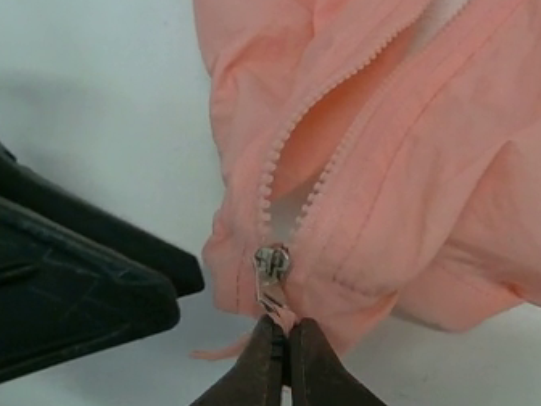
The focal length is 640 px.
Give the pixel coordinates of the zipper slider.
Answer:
[272, 261]

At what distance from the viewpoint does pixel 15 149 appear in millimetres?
339

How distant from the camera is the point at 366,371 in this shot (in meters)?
0.238

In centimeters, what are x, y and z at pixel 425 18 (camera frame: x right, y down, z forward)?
(6.2, -7.4, 25.4)

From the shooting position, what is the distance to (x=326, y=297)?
20.3 cm

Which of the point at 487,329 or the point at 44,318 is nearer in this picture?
the point at 44,318

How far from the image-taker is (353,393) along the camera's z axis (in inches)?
3.71

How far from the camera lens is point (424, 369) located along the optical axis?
0.752 ft

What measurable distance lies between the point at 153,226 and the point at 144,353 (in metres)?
0.057

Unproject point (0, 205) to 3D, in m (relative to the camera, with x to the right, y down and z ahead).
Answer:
(-0.064, 0.001, 0.152)

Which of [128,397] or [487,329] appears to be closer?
[487,329]

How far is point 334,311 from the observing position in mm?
205

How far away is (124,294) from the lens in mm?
155

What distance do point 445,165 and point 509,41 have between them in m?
0.056

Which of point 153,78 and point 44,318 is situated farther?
point 153,78

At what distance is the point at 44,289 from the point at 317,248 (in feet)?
0.286

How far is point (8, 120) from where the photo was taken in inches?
13.59

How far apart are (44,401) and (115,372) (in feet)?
0.141
